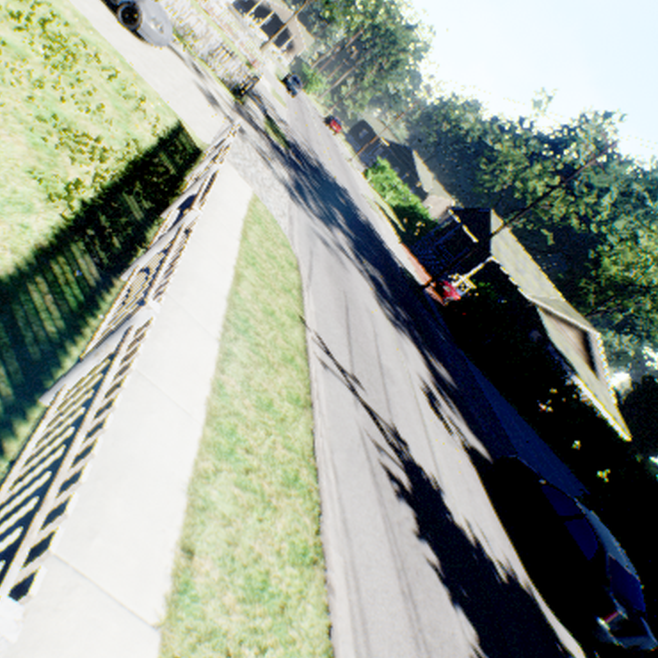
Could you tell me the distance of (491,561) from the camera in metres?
11.8

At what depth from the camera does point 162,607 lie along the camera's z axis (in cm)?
426

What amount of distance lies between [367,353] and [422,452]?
273cm

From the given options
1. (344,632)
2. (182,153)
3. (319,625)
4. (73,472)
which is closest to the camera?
(73,472)

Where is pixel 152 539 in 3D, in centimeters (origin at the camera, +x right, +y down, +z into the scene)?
(-141, 162, 454)

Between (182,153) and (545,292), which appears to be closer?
(182,153)

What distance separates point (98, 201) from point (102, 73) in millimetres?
5338

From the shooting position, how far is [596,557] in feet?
44.1

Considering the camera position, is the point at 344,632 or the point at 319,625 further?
the point at 344,632

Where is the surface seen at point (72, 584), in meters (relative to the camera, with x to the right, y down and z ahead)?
(-1.68, 1.63, 3.72)

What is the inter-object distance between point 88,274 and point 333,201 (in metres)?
22.4

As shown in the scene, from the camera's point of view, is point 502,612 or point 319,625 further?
point 502,612

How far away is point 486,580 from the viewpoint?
10.8m

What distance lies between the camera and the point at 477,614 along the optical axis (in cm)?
951

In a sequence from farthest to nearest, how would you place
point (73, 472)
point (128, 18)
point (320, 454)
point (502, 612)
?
1. point (128, 18)
2. point (502, 612)
3. point (320, 454)
4. point (73, 472)

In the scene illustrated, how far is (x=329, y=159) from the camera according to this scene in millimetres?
42201

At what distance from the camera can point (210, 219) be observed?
10.5m

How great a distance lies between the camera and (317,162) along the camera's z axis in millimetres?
33369

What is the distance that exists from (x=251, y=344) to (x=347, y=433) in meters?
2.44

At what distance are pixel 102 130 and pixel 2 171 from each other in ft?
11.6

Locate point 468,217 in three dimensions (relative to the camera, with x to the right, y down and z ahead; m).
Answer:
(11.45, -9.62, 48.62)

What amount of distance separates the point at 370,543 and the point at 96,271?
498 centimetres

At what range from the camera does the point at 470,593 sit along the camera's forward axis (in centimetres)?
982
